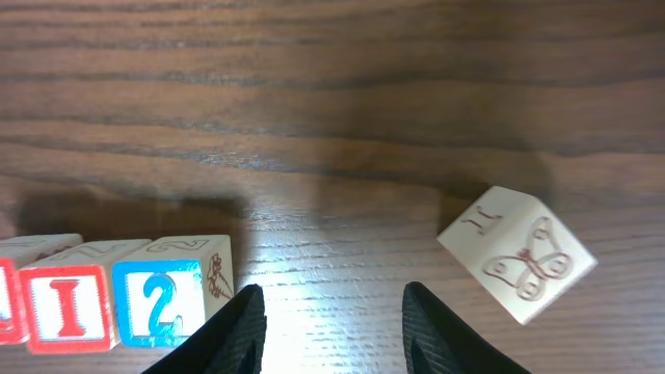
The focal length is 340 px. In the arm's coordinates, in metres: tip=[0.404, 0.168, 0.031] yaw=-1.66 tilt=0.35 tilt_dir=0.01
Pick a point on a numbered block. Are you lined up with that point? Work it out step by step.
Numbered block: at (174, 276)
Going straight down, the gripper lands at: (333, 264)
Error right in the image ≈ -0.050 m
Error up in the image ≈ 0.005 m (measured parallel to the ground, though from here the point appears below the landing spot)
Image right, in the arm's axes = (cos(yaw), sin(yaw)) = (cos(-1.66), sin(-1.66)) = (-0.089, -0.996)
Image up, in the arm's axes = (-sin(yaw), cos(yaw)) = (0.996, -0.089)
Move = error right · image right + error up · image up = -0.050 · (-0.089, -0.996) + 0.005 · (0.996, -0.089) = (0.009, 0.049) m
Target = tip + move = (0.404, 0.168) + (0.009, 0.049) = (0.413, 0.217) m
Distance to move = √(0.009² + 0.049²) = 0.050 m
Lined up (within 0.02 m)? 0.050 ≥ 0.02, so no
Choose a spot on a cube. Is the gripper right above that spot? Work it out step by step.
Cube: at (517, 249)
Going straight down, the gripper lands at: (333, 264)
Error right in the image ≈ 0.057 m
Error up in the image ≈ 0.015 m
Image right, in the arm's axes = (cos(yaw), sin(yaw)) = (cos(-1.66), sin(-1.66)) = (-0.089, -0.996)
Image up, in the arm's axes = (-sin(yaw), cos(yaw)) = (0.996, -0.089)
Move = error right · image right + error up · image up = 0.057 · (-0.089, -0.996) + 0.015 · (0.996, -0.089) = (0.010, -0.058) m
Target = tip + move = (0.404, 0.168) + (0.010, -0.058) = (0.414, 0.110) m
Distance to move = √(0.010² + (-0.058)²) = 0.059 m
Lined up (within 0.02 m)? 0.059 ≥ 0.02, so no
